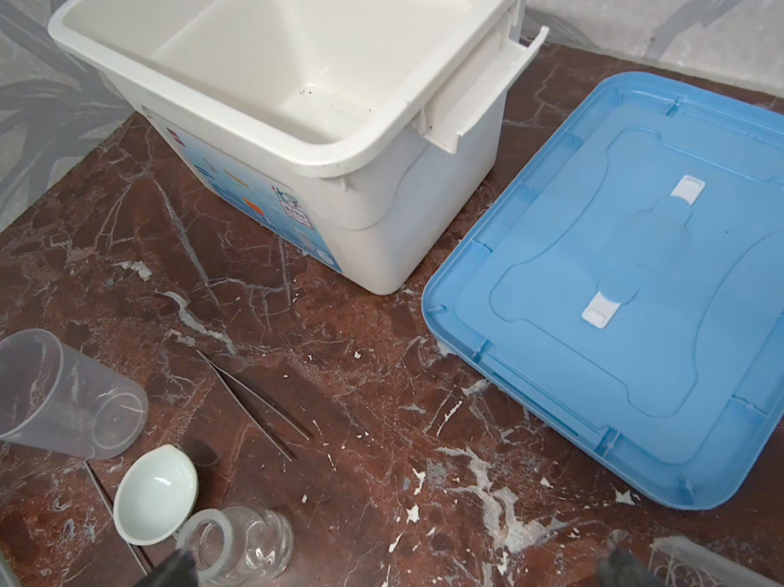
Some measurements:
Operator: Which side of the blue lid is its far side from the gripper, right or left, as the camera sees it?
Robot: right
Operator: The small white round dish located at x=155, y=497 sits toward which compass direction, west or east, if this photo was taken with the camera level and looking north?
Robot: west
